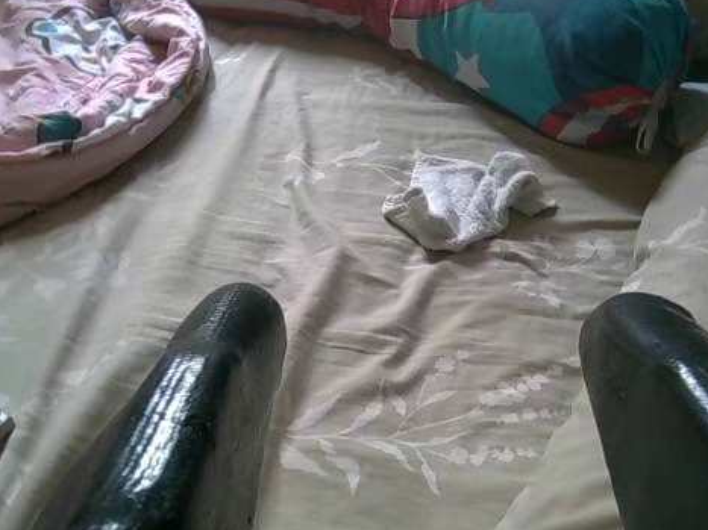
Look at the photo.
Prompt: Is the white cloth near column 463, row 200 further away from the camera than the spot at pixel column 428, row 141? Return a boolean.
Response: False

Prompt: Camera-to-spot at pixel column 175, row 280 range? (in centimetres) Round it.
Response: 59cm

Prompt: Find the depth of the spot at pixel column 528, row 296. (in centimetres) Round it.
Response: 58cm

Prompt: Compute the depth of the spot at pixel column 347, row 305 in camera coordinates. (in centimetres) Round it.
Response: 56cm

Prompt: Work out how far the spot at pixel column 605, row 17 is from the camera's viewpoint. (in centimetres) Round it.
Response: 65cm

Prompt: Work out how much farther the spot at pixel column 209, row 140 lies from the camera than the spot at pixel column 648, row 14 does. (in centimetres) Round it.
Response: 13cm

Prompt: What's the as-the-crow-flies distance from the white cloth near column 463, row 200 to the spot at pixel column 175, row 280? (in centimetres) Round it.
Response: 31cm

